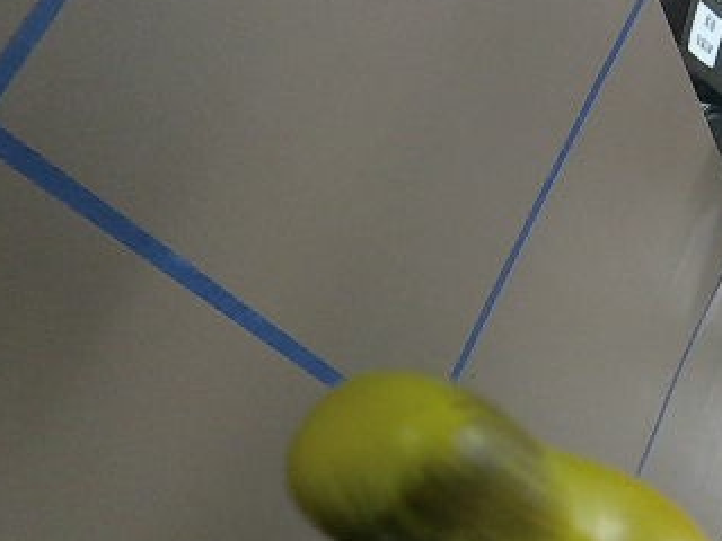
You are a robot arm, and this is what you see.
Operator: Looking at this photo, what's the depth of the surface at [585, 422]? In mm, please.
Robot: 899 millimeters
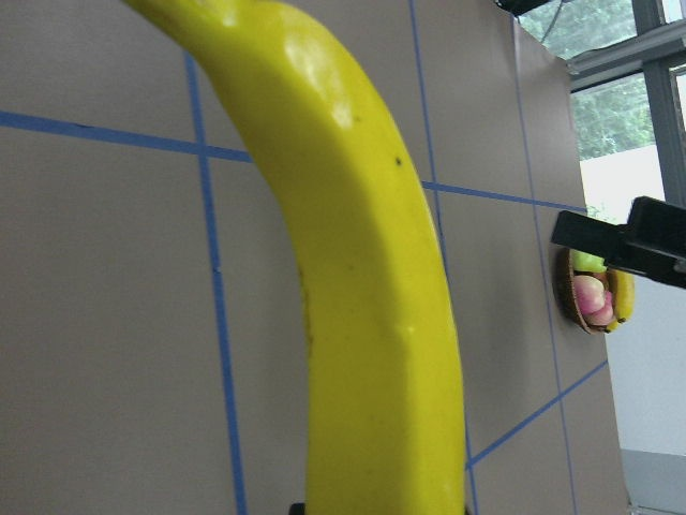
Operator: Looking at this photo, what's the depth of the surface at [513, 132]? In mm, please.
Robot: 988 millimeters
